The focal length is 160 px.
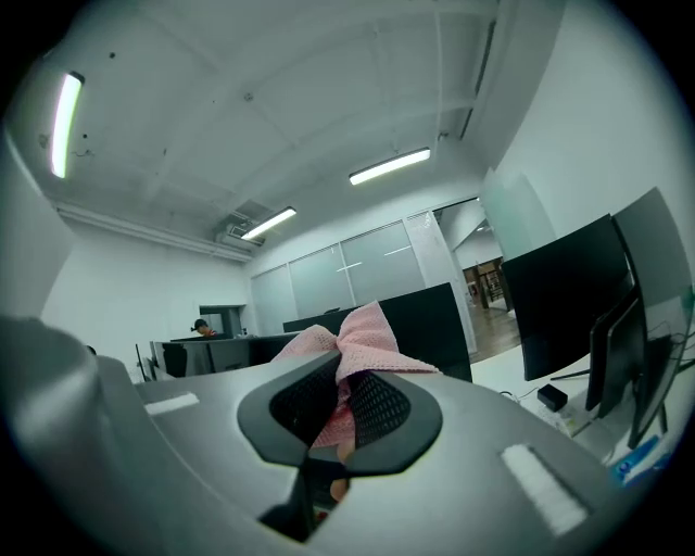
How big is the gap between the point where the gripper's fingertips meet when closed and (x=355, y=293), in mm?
2615

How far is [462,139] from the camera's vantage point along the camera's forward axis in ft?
7.40

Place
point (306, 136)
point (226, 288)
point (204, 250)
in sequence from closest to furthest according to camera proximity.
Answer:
point (306, 136)
point (204, 250)
point (226, 288)

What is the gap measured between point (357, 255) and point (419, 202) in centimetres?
140.8

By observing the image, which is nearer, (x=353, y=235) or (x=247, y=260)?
(x=353, y=235)

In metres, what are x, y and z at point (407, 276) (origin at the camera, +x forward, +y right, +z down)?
(2.470, 0.941, 0.060)

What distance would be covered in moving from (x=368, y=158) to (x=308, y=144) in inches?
45.50

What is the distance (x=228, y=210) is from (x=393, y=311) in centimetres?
346.8

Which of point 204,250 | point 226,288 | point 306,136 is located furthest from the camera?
point 226,288

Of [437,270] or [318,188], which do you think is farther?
[318,188]

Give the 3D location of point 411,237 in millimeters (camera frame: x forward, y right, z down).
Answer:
(2519, 1026, -573)

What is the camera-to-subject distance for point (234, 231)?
9.186ft

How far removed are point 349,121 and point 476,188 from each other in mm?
2332

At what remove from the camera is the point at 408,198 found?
2589 mm

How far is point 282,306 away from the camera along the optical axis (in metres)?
3.17

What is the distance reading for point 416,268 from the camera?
8.001ft

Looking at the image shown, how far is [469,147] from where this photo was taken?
7.153 feet

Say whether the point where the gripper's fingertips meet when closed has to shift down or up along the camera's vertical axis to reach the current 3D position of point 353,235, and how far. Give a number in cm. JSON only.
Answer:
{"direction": "up", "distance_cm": 71.7}

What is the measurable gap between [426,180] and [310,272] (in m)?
2.71

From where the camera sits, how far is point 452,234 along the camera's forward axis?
2336mm

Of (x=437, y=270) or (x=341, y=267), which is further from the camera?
(x=341, y=267)

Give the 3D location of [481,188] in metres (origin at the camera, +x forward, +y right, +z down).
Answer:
(1.944, 2.076, -1.307)

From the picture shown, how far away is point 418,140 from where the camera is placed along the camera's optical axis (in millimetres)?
2352

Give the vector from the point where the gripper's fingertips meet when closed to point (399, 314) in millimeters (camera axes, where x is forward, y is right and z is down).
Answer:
(341, 154, 67)

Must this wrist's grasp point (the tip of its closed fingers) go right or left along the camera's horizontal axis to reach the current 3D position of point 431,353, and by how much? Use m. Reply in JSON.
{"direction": "right", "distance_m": 0.238}

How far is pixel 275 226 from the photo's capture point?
3.50 meters

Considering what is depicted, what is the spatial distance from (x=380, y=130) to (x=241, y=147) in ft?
6.99
